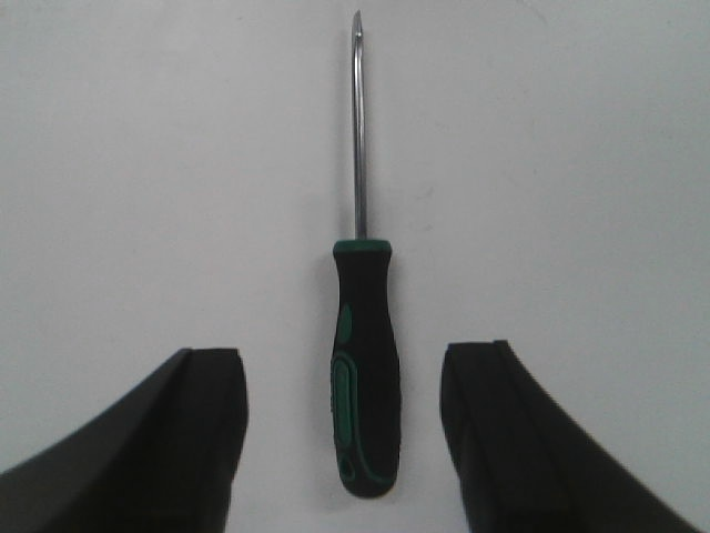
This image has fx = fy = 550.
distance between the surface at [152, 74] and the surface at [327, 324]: 148 mm
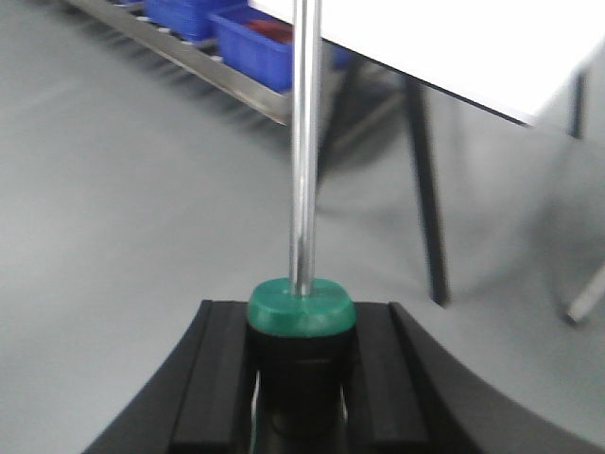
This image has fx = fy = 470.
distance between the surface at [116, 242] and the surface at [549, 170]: 1555 mm
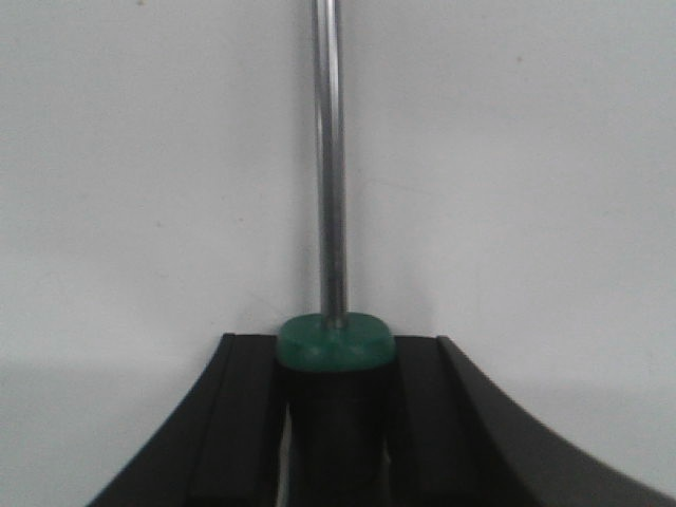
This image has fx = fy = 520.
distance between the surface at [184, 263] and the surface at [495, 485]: 83 mm
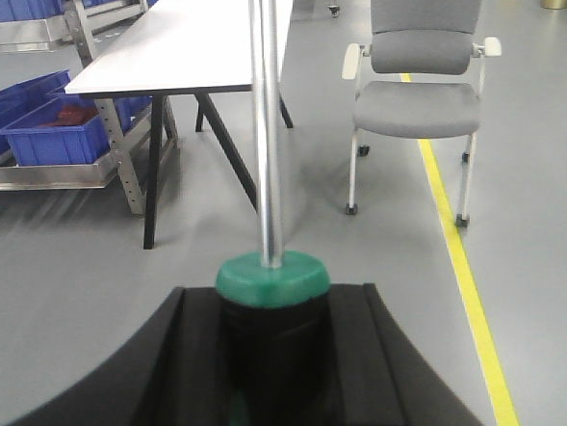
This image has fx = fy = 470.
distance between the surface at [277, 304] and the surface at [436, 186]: 2145 mm
